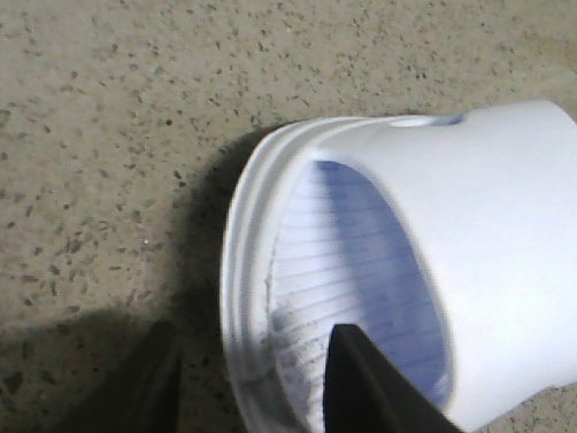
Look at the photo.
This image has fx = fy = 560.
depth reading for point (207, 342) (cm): 14.7
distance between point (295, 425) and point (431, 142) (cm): 7.5
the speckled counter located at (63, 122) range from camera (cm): 13.5
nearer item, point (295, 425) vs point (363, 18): point (295, 425)
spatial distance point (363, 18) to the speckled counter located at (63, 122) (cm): 13.3
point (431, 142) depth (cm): 14.3
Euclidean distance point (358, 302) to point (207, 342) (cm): 4.0
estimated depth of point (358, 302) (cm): 14.1
